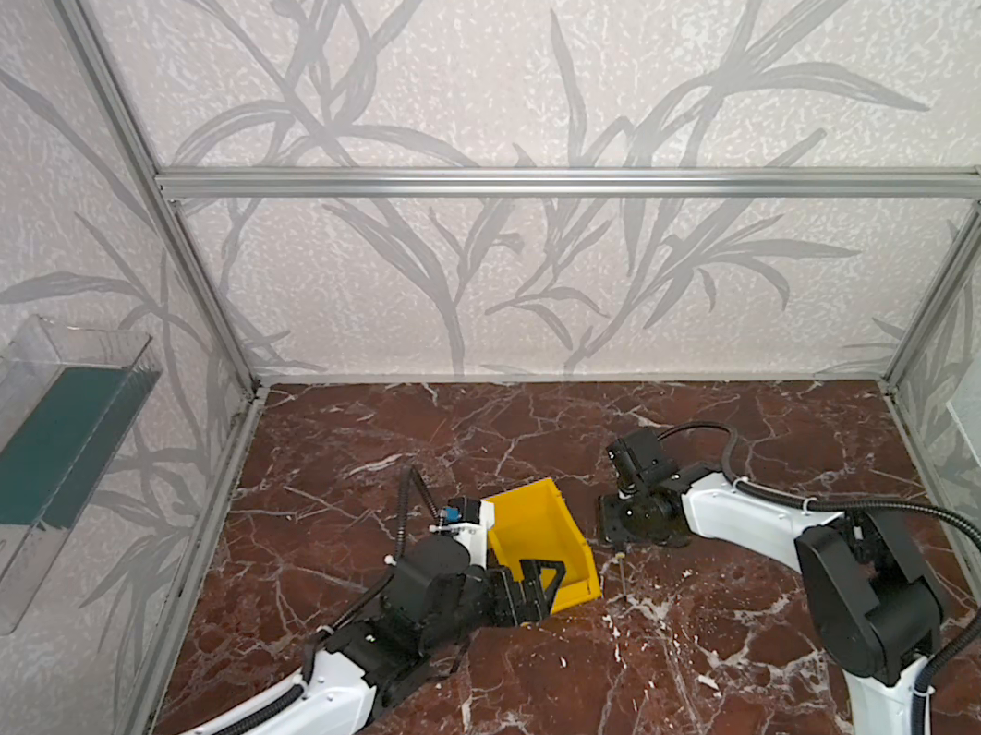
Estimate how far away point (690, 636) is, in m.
0.93
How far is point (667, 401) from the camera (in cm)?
121.0
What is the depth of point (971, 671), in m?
0.90
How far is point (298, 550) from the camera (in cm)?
101.7
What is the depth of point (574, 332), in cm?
120.7
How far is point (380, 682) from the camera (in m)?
0.59
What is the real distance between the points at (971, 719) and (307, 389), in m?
1.13
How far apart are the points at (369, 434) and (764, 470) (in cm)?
66.4
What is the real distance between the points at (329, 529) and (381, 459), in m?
0.15
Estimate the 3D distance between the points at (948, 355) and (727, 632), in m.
0.62
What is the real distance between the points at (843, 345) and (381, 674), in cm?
102.1
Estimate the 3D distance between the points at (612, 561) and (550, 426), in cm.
27.9
